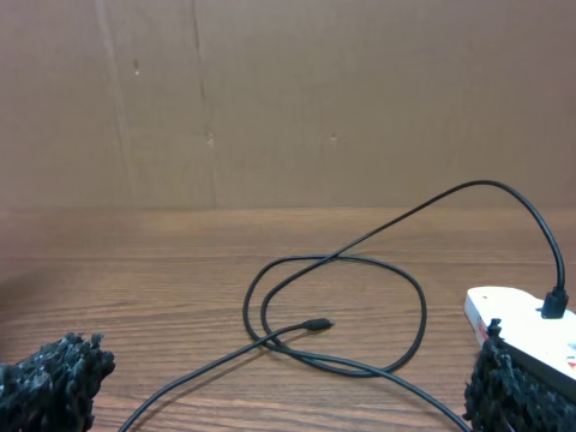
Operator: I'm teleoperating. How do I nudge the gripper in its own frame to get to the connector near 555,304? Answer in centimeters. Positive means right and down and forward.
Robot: +19, +11, +16
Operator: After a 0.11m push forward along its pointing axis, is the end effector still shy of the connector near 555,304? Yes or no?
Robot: Yes
